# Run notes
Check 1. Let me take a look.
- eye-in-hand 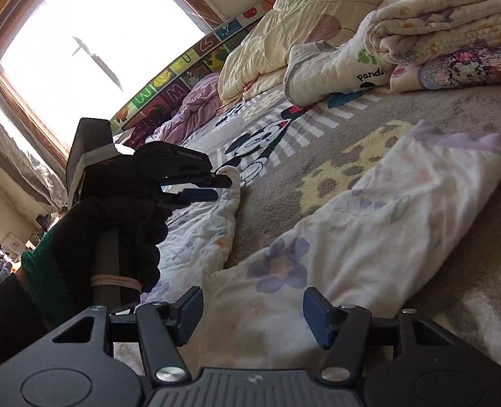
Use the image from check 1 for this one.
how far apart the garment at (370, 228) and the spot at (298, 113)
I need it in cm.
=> Close to 37 cm.
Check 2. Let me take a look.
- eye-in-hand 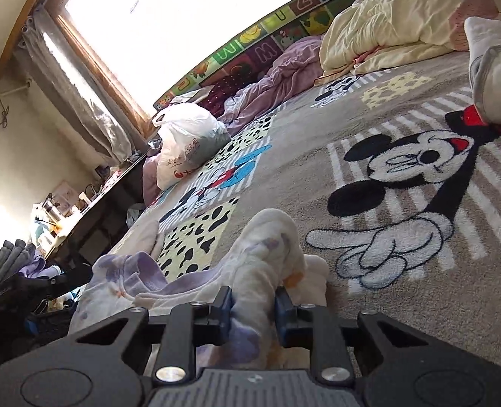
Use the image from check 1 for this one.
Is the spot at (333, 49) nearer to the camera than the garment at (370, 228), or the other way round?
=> It's the garment at (370, 228).
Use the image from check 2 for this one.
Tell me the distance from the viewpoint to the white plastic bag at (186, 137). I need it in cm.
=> About 100 cm.
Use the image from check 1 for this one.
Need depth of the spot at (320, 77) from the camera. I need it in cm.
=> Its depth is about 39 cm.
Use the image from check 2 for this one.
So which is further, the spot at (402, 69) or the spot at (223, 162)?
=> Probably the spot at (223, 162).
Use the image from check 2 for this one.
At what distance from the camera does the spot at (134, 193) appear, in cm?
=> Approximately 204 cm.
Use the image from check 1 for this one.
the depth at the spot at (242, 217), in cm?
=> It's roughly 32 cm from the lens.
